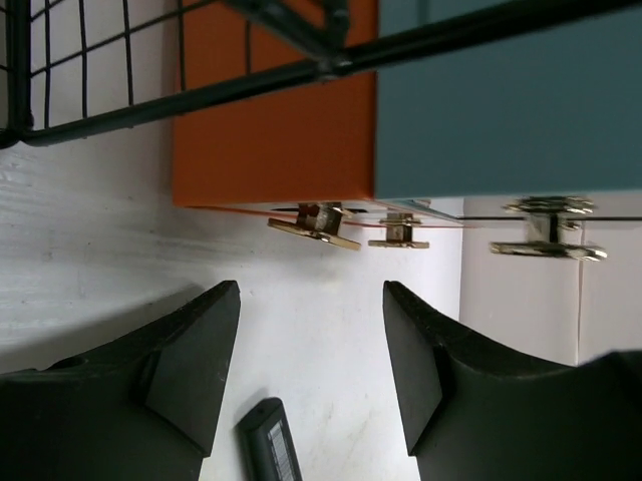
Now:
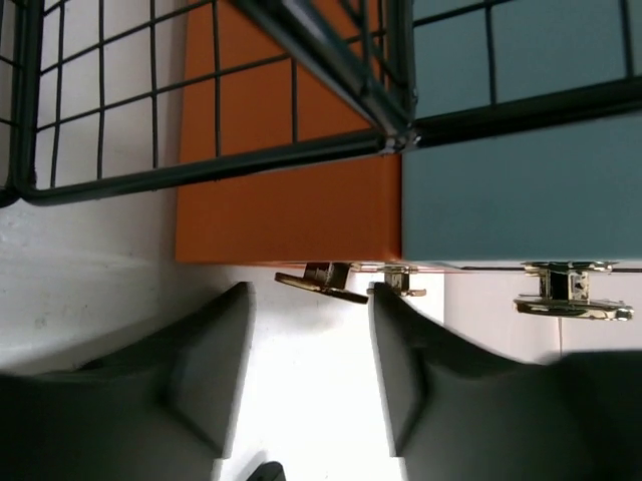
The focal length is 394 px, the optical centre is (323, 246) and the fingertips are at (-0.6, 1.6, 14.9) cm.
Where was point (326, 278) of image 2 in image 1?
[316, 223]
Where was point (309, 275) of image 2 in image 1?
[301, 221]
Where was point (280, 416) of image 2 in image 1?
[282, 357]
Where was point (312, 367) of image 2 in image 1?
[315, 314]
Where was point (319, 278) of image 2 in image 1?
[310, 224]
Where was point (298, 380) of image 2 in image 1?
[301, 326]
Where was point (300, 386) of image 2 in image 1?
[303, 331]
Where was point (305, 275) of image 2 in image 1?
[297, 221]
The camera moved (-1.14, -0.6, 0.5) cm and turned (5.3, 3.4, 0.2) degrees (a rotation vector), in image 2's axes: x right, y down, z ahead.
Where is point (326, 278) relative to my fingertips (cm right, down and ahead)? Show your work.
Same point in image 1: (316, 223)
Lens distortion: small
With the camera's turn undone = (316, 223) rotated by (-5.3, -3.4, -0.2) degrees = (293, 260)
Parallax in x = 293 − 326 = -33 px
Pixels from centre = 293 − 323 = -30 px
Depth = (focal length × move right − pixels from centre × move ahead) ÷ parallax = (394 × (-1.14) − (-30) × 0.5) ÷ (-33) = (-449.16 − (-15)) ÷ (-33) = -434.16 ÷ (-33) = 13.2 cm
Right of the camera = (x − centre x) × depth ÷ focal length = (326 − 323) × 13.2 ÷ 394 = 0.1 cm
Down from the camera = (y − centre y) × depth ÷ focal length = (278 − 246) × 13.2 ÷ 394 = 1.1 cm
From the fingertips = (right, down, depth) − fingertips = (0.1, 1.1, 13.2) − (-0.6, 1.6, 14.9) = (0.7, -0.5, -1.7) cm
Between the fingers? maybe
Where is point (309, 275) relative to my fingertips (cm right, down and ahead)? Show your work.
Same point in image 1: (301, 221)
Lens distortion: small
With the camera's turn undone = (301, 221) rotated by (-5.3, -3.4, -0.2) degrees = (277, 258)
Parallax in x = 277 − 309 = -32 px
Pixels from centre = 277 − 323 = -46 px
Depth = (focal length × move right − pixels from centre × move ahead) ÷ parallax = (394 × (-1.14) − (-46) × 0.5) ÷ (-32) = (-449.16 − (-23)) ÷ (-32) = -426.16 ÷ (-32) = 13.3 cm
Right of the camera = (x − centre x) × depth ÷ focal length = (309 − 323) × 13.3 ÷ 394 = -0.5 cm
Down from the camera = (y − centre y) × depth ÷ focal length = (275 − 246) × 13.3 ÷ 394 = 1.0 cm
From the fingertips = (right, down, depth) − fingertips = (-0.5, 1.0, 13.3) − (-0.6, 1.6, 14.9) = (0.1, -0.6, -1.6) cm
Between the fingers? maybe
